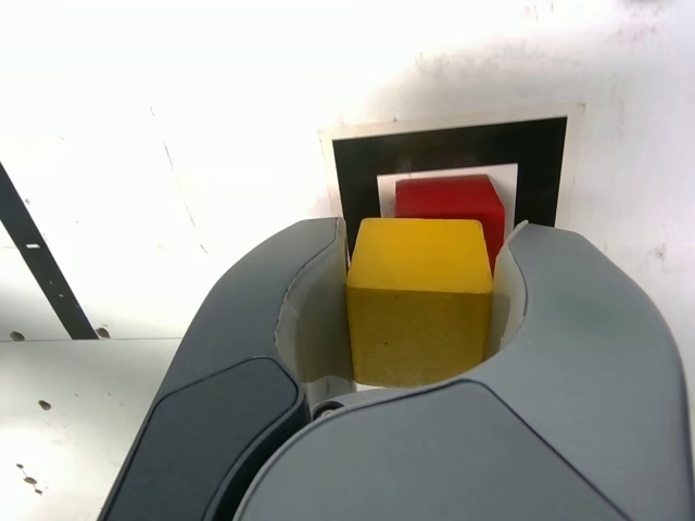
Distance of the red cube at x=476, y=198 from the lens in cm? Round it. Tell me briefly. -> The depth is 17 cm.
